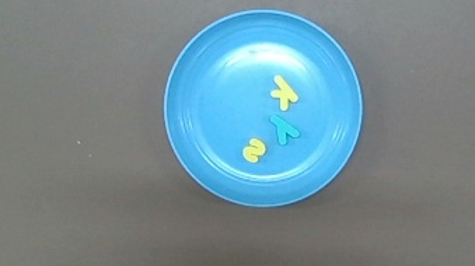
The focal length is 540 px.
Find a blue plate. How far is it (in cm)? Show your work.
Location: (264, 98)
Edges: (164, 108), (362, 108)
Size in pixels = 362 − 164 = 198 px
Real size ≈ 19.7 cm
Distance from the camera = focal length × real size ÷ size in pixels = 540 × 19.7 ÷ 198 = 53.7 cm
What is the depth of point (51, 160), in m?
0.58
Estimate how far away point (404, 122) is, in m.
0.56
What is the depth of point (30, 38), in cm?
56.5
